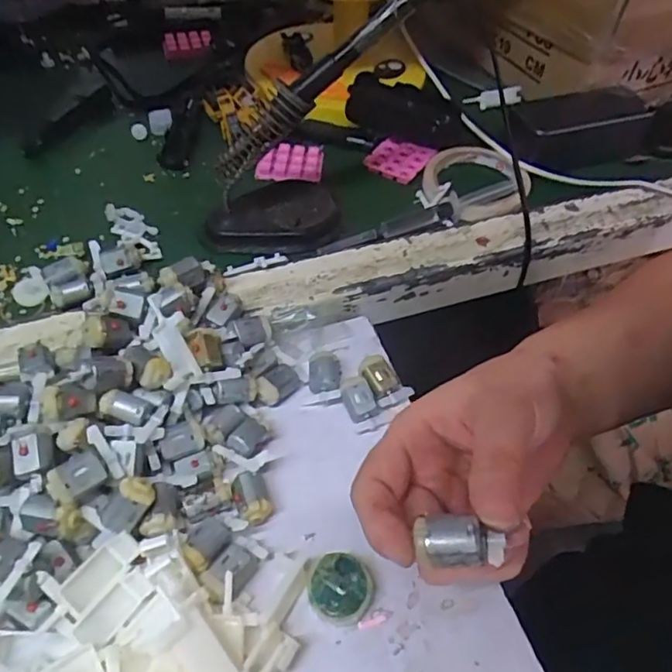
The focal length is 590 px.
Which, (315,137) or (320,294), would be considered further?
(315,137)

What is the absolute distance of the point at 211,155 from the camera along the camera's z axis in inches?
21.92

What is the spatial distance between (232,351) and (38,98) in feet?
1.394

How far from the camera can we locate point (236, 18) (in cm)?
78.4

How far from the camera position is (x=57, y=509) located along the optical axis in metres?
0.300

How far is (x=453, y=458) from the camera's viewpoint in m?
0.275

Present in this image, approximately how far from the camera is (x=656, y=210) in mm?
511

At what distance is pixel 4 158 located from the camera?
537 mm

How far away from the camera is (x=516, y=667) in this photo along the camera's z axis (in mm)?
296

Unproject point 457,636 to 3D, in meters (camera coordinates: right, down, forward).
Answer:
(0.063, 0.156, 0.307)

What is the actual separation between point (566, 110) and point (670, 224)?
0.506ft

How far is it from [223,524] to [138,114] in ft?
1.425

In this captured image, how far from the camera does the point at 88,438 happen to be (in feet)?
1.034

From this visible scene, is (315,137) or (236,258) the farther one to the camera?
(315,137)

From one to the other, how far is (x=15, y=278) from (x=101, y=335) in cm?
14.3

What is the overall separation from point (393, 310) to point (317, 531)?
19.6 cm

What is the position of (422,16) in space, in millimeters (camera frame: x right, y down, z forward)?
(80, -297, 547)

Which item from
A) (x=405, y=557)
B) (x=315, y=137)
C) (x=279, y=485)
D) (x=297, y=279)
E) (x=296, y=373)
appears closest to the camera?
(x=405, y=557)

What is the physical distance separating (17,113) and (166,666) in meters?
0.557

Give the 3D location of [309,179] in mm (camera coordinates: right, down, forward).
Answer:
(-24, -142, 531)

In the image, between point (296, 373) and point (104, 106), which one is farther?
point (104, 106)

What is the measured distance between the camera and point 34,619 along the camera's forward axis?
29.1 cm

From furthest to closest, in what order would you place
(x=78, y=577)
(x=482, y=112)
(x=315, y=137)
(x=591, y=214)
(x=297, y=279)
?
(x=482, y=112), (x=315, y=137), (x=591, y=214), (x=297, y=279), (x=78, y=577)
